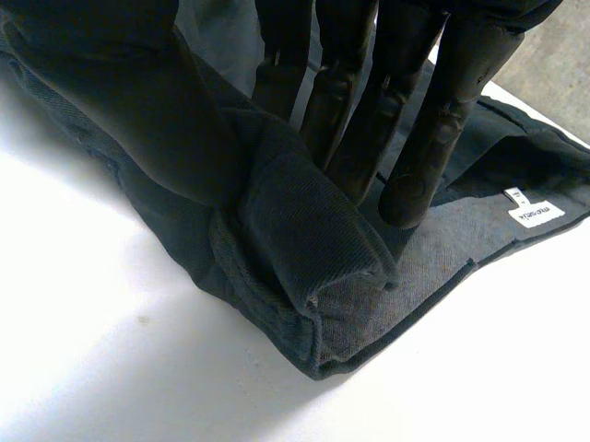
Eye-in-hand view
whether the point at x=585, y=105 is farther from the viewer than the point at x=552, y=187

yes

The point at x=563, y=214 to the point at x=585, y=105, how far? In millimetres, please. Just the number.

444

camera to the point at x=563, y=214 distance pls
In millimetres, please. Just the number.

269

